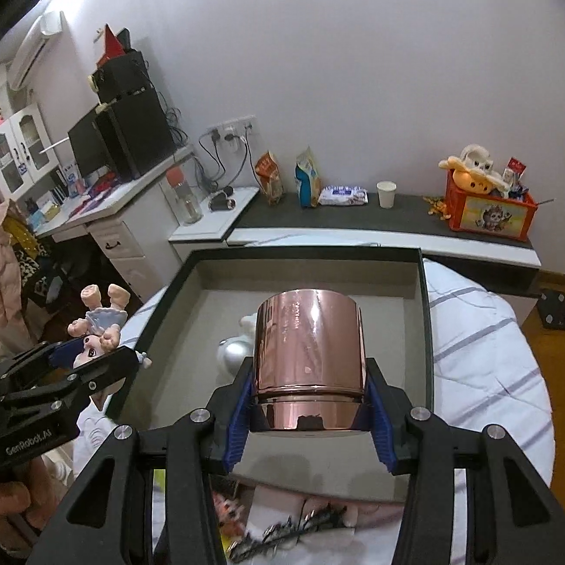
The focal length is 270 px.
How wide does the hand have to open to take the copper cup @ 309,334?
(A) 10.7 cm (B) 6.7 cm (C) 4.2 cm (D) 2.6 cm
C
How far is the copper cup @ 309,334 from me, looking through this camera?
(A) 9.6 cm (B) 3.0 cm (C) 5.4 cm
A
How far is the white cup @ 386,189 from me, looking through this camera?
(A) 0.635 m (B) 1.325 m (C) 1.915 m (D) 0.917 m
D
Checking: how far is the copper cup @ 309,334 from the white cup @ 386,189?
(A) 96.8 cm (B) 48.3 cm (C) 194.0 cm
A
